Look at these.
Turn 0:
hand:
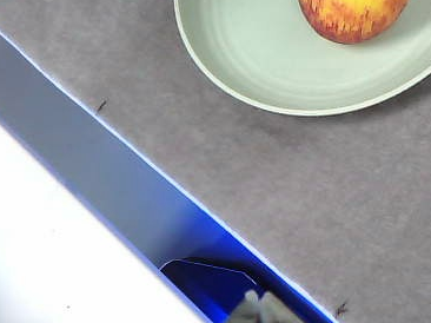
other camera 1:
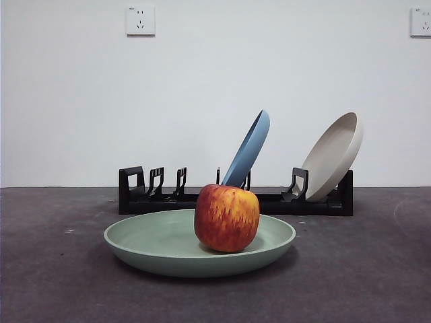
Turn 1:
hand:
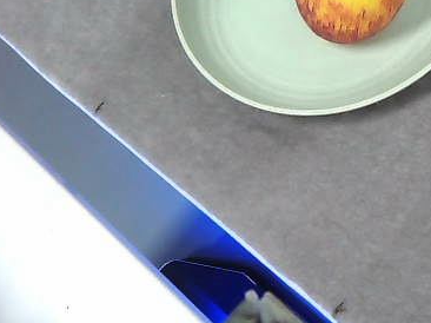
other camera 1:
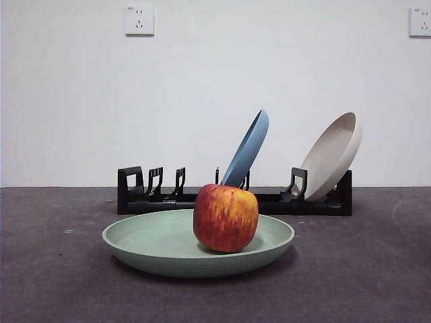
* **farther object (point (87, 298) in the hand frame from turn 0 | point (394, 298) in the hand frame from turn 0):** point (87, 298) in the hand frame from turn 0
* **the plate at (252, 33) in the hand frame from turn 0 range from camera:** 38 cm
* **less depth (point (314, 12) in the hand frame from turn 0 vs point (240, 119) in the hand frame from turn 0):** point (314, 12) in the hand frame from turn 0
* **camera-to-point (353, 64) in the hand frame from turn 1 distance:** 34 cm
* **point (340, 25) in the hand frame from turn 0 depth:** 31 cm
